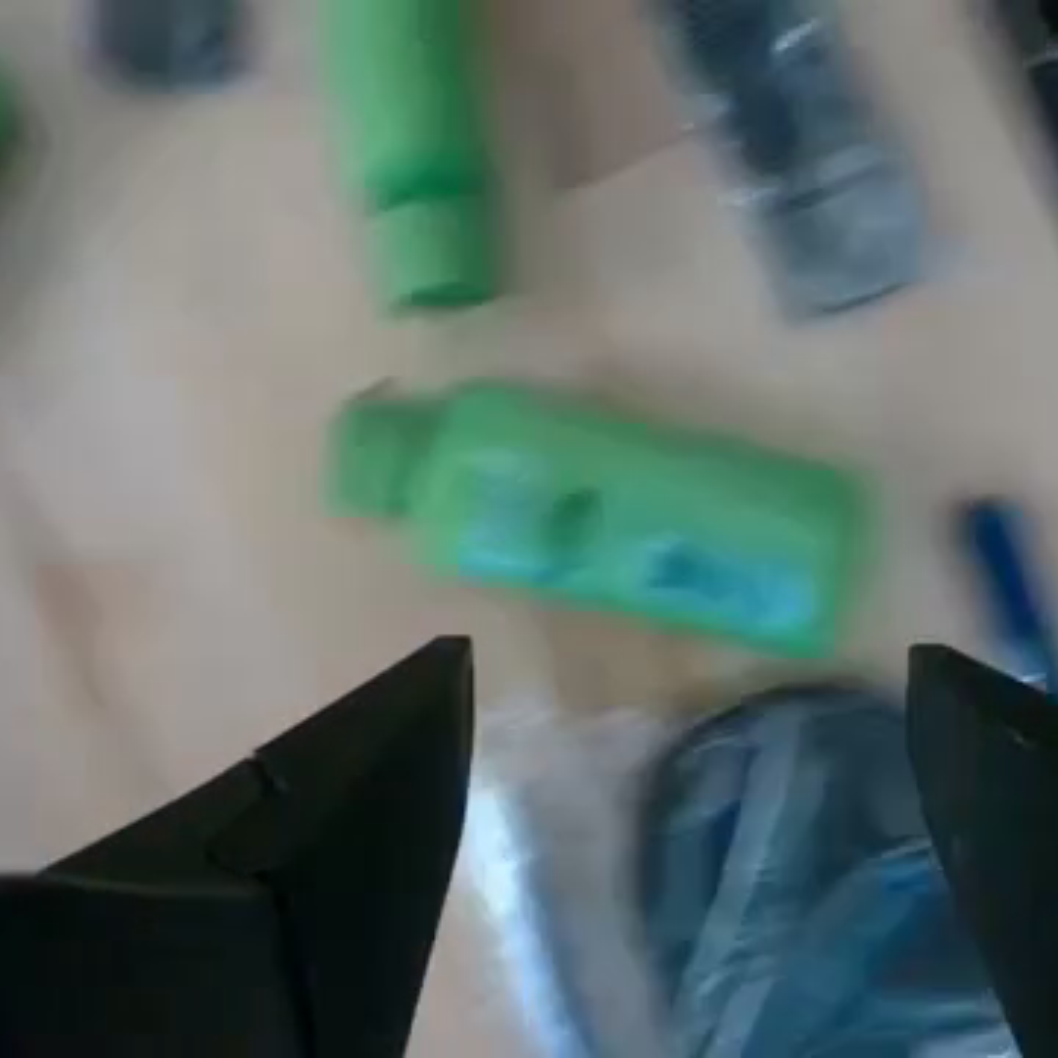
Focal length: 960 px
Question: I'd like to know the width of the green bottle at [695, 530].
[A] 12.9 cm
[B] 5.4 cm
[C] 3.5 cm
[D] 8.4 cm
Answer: C

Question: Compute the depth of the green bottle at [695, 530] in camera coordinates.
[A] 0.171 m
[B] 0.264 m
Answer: A

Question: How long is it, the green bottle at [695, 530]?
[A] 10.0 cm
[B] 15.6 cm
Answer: A

